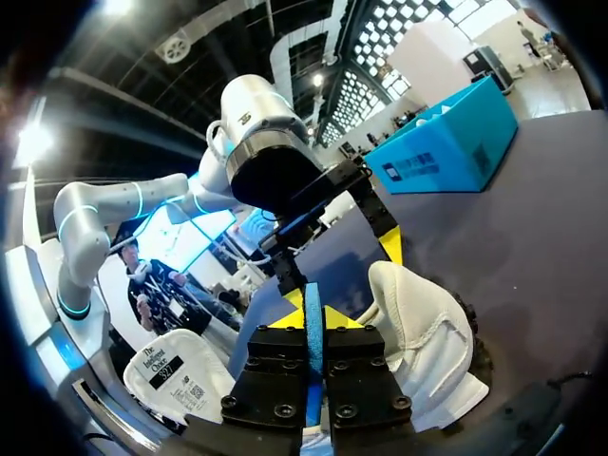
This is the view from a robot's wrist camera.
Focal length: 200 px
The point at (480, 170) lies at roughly 23.3 centimeters from the camera.
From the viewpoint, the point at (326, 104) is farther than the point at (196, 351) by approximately 692.7 centimeters.
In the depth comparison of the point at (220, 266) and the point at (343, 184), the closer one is the point at (343, 184).
